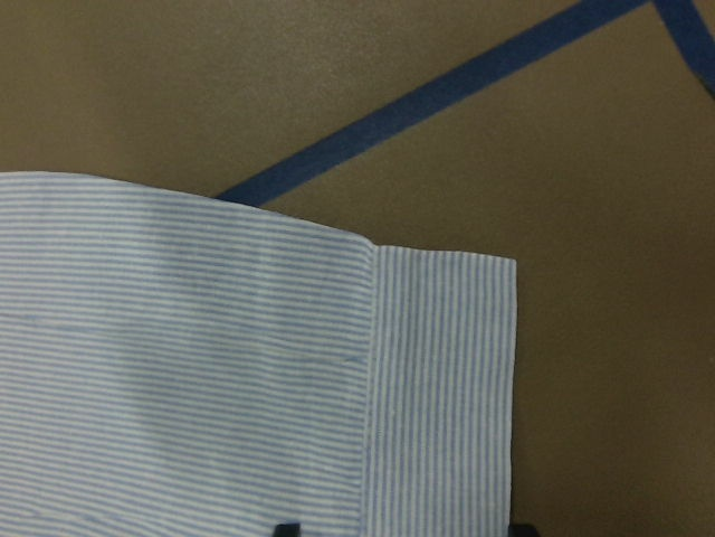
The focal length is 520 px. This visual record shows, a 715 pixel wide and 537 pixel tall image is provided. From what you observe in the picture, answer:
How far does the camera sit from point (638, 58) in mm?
160

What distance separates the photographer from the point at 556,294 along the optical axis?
0.528ft

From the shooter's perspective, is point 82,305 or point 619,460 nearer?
point 619,460

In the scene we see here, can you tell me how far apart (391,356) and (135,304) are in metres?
0.089

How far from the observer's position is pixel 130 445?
0.174 meters

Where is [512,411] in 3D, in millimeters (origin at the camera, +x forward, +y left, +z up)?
(162, -48, -45)

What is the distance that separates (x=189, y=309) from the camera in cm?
17.3

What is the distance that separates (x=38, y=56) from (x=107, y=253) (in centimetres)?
7.9

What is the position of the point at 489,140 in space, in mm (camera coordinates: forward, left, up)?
(166, -42, 41)

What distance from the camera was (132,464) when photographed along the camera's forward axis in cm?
17.3

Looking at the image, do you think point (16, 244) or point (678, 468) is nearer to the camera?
point (678, 468)

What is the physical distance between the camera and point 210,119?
17.9 cm

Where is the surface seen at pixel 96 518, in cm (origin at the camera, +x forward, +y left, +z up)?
(17.5, 8.9, -8.5)

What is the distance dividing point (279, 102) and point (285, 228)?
1.73 inches

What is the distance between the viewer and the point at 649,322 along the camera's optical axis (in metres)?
0.157

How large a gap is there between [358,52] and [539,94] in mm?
61

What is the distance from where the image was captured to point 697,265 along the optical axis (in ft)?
0.510

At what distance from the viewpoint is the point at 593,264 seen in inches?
6.29

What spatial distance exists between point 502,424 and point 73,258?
154 mm

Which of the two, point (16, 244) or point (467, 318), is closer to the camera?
point (467, 318)

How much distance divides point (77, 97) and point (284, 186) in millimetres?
84
